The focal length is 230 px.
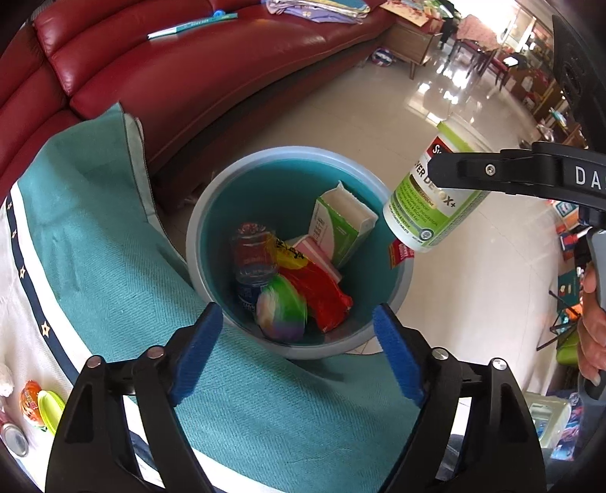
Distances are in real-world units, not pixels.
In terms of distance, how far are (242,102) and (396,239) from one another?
50.4 cm

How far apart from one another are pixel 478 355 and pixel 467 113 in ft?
5.479

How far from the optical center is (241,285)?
0.307 metres

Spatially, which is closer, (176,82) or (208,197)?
(208,197)

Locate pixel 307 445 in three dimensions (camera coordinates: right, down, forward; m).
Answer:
(0.008, 0.129, 0.111)

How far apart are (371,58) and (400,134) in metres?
0.853

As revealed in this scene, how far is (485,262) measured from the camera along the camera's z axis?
2.405 ft

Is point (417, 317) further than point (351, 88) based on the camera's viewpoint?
No

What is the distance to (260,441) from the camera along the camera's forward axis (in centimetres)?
10.9

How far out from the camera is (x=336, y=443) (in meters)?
0.112

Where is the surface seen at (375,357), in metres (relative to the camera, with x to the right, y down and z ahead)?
(0.111, 0.154, 0.288)

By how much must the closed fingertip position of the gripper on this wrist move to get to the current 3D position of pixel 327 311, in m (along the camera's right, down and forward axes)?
(0.042, 0.052, 0.171)

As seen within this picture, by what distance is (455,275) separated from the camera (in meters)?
0.701

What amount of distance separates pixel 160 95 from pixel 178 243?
1.402ft

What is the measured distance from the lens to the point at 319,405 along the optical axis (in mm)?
122

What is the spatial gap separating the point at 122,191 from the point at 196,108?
21.7 cm

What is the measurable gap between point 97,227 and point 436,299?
847 millimetres

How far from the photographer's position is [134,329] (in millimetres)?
125

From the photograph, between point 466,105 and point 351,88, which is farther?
point 466,105

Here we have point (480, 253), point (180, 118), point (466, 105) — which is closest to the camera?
point (180, 118)

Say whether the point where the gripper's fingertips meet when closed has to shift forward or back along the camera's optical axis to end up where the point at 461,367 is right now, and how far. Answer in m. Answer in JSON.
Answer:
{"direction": "back", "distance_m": 0.069}

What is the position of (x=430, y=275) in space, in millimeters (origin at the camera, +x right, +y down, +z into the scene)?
(457, 98, 695)

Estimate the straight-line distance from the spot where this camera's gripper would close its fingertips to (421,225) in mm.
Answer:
95

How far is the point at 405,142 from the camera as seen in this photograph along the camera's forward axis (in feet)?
3.004

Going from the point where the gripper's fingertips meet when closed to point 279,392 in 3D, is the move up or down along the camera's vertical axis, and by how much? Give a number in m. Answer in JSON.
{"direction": "down", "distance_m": 0.054}

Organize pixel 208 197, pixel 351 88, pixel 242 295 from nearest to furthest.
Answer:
pixel 208 197
pixel 242 295
pixel 351 88

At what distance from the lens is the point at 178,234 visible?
64.0 cm
